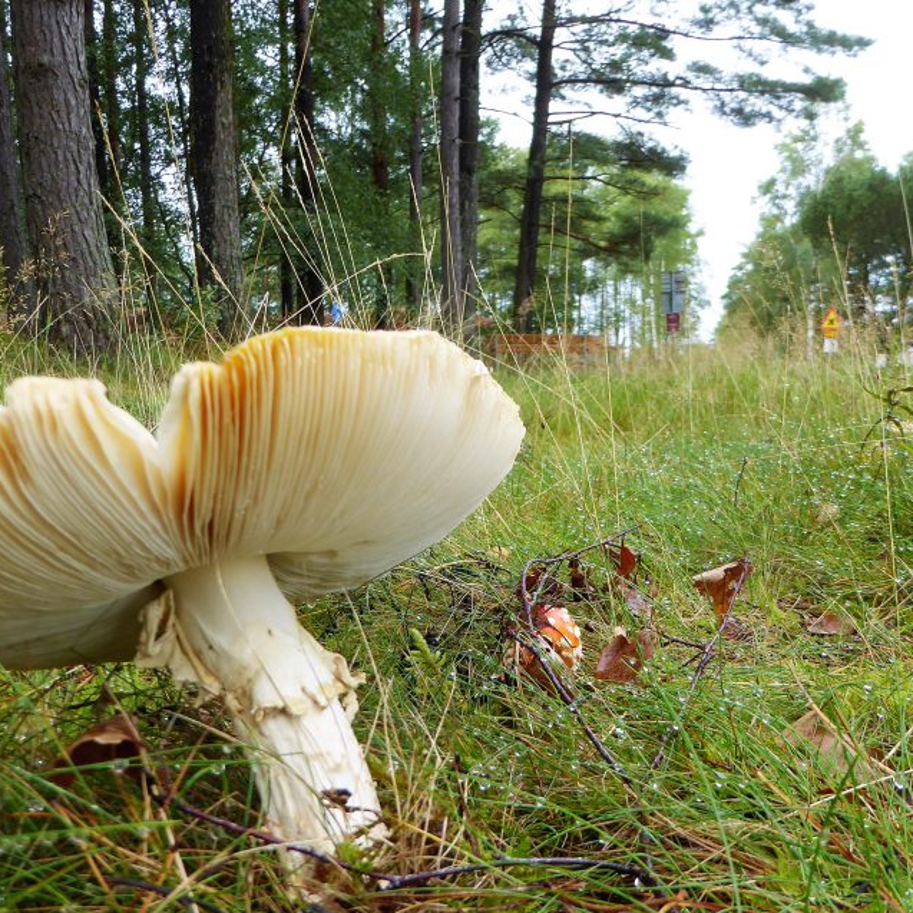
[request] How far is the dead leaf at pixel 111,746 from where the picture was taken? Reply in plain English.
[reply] That's 20.2 centimeters.
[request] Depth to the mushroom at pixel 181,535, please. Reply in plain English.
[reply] Depth: 18.0 centimeters.
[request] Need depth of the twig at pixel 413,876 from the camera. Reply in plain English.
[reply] I'd say 17.4 centimeters.
